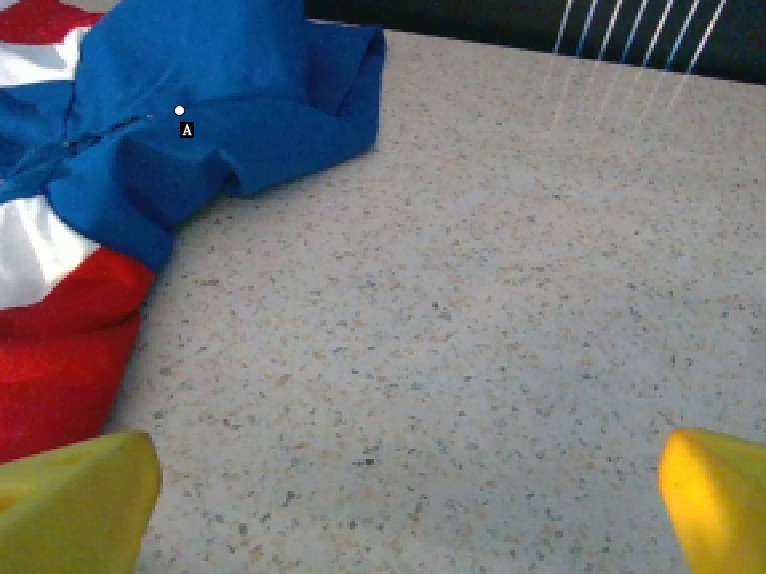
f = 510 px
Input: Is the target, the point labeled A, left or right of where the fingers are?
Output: Left.
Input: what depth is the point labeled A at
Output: 22.1 cm.
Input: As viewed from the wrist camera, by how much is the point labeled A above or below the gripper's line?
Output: 3.7 cm up.
